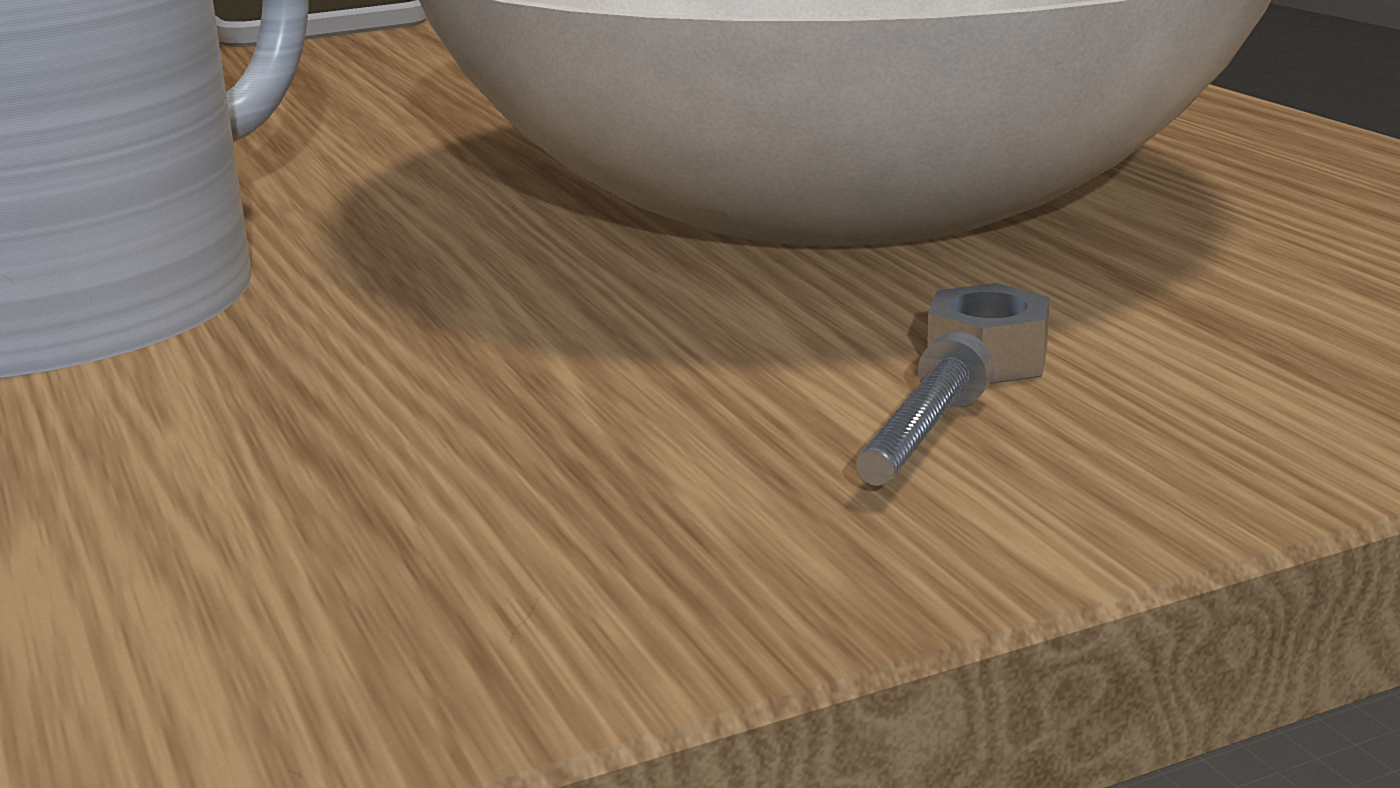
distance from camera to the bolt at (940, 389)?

0.262m.

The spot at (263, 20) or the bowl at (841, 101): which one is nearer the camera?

The bowl at (841, 101).

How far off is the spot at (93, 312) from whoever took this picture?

0.303m.

